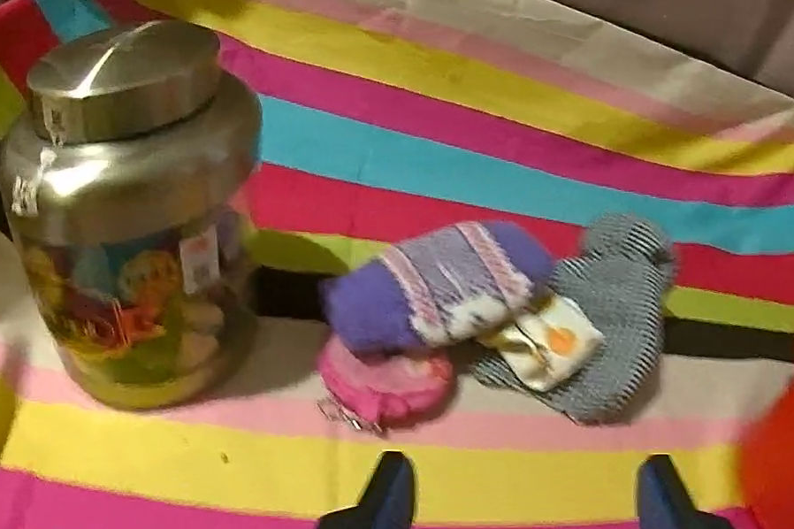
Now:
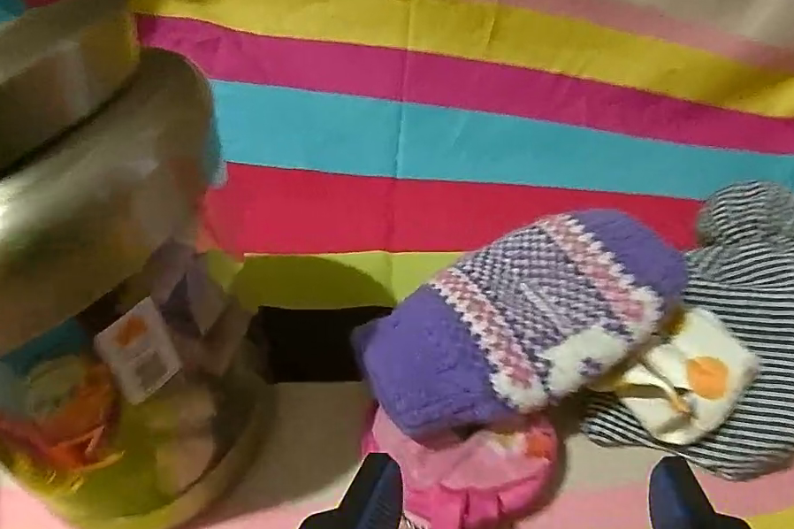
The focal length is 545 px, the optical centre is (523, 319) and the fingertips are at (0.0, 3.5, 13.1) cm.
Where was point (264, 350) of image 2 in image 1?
[254, 294]
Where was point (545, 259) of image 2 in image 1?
[457, 249]
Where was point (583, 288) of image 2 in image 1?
[480, 270]
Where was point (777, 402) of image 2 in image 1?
[618, 371]
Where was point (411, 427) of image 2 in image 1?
[354, 346]
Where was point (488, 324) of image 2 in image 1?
[414, 285]
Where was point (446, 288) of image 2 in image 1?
[390, 261]
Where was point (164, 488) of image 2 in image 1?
[179, 365]
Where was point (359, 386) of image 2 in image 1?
[319, 321]
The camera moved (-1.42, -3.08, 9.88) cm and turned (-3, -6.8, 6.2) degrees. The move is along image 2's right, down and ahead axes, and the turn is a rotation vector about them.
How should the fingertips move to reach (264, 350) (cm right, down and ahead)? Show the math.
Match in image 1: (254, 294)
Lens distortion: too large to triangulate
Estimated depth ≈ 22.4 cm
Right of the camera ≈ -11.6 cm
Down from the camera ≈ 1.4 cm
From the fingertips = (right, down, depth) − fingertips = (-11.6, 1.4, 22.4) − (0.0, 3.5, 13.1) = (-11.6, -2.1, 9.3) cm
Between the fingers? no
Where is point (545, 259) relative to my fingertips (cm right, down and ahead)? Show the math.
Match in image 1: (457, 249)
Lens distortion: small
Corrected for the turn = (457, 249) rotated by (3, 6.8, -6.2) degrees = (513, 225)
Shift in y = 225 − 259 = -34 px
Pixels from centre = 225 − 319 = -94 px
Depth = (focal length × move down − pixels from centre × move ahead) / shift = (545 × (-3.08) − (-94) × 9.88) / (-34) = (-1678.6 − (-928.72)) / (-34) = -749.88 / (-34) = 22.1 cm
Right of the camera = (x − centre x) × depth / focal length = (545 − 523) × 22.1 / 545 = 0.9 cm
Down from the camera = (y − centre y) × depth / focal length = (259 − 319) × 22.1 / 545 = -2.4 cm
From the fingertips = (right, down, depth) − fingertips = (0.9, -2.4, 22.1) − (0.0, 3.5, 13.1) = (0.9, -5.9, 9.0) cm
Between the fingers? no
